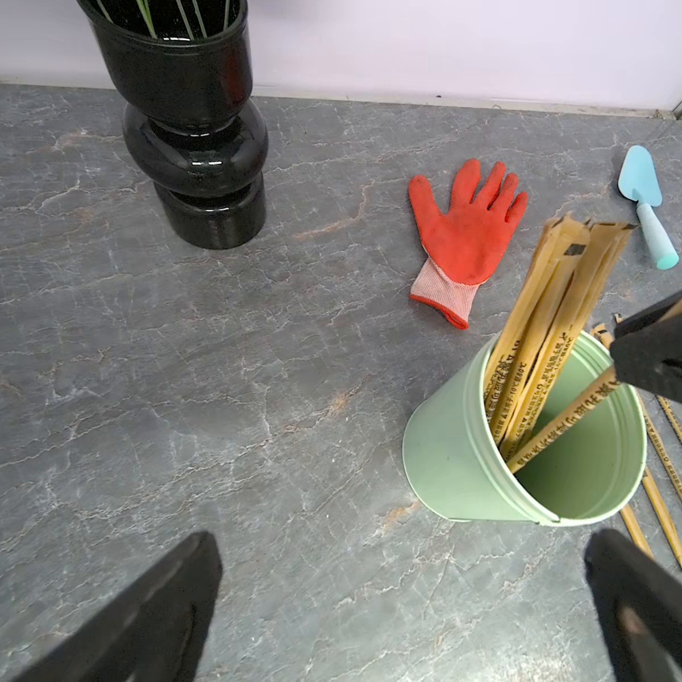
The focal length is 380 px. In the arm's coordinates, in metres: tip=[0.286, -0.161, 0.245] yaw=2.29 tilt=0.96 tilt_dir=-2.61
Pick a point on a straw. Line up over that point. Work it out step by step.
Straw: at (563, 422)
Going straight down, the gripper lands at: (320, 546)
Offset right in the picture ~ 0.096 m
Offset up in the picture ~ 0.050 m
Picture right, in the arm's axes = (cos(yaw), sin(yaw)) = (cos(2.29), sin(2.29)) = (-0.659, 0.752)
Picture up, in the arm's axes = (-sin(yaw), cos(yaw)) = (-0.752, -0.659)
Move = offset right * picture right + offset up * picture up = 0.096 * (-0.659, 0.752) + 0.050 * (-0.752, -0.659) = (-0.101, 0.039) m
Target = tip + move = (0.286, -0.161) + (-0.101, 0.039) = (0.185, -0.122) m
Length of the move = sqrt((-0.101)**2 + 0.039**2) = 0.108 m
Lined up before the move (within 0.02 m)? 0.108 >= 0.02, so no
